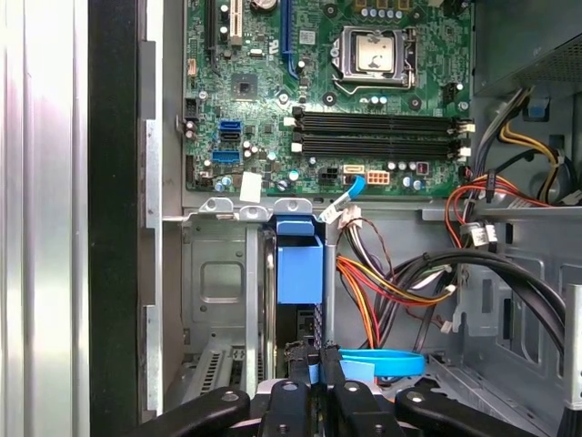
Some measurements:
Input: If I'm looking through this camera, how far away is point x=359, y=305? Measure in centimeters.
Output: About 25.6 cm.
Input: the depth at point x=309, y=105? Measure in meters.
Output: Roughly 0.307 m from the viewpoint.
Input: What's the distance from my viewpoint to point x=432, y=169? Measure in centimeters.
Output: It's roughly 31.8 cm from the lens.
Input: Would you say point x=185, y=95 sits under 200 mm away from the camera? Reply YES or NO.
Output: NO
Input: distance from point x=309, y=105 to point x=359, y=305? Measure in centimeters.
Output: About 17.0 cm, straight-line.
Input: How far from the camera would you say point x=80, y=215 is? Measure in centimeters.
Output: The camera is 14.2 cm from point x=80, y=215.
